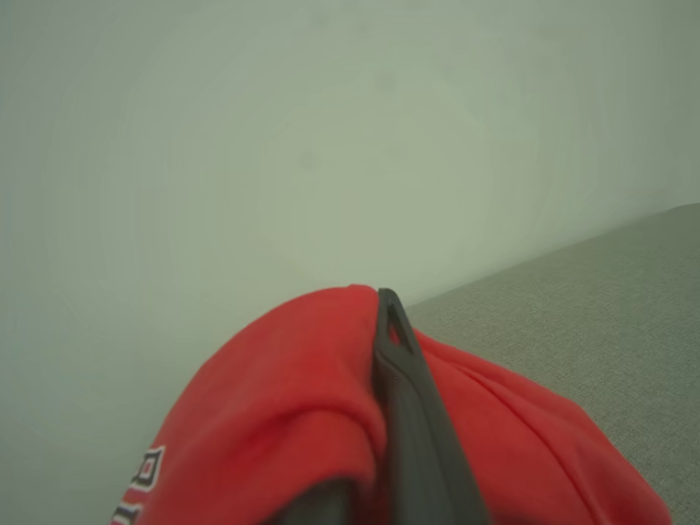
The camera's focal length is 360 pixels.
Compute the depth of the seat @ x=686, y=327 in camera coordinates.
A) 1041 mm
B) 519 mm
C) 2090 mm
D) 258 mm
D
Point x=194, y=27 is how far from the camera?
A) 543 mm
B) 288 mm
B
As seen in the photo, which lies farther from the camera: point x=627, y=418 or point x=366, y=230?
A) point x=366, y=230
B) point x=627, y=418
A
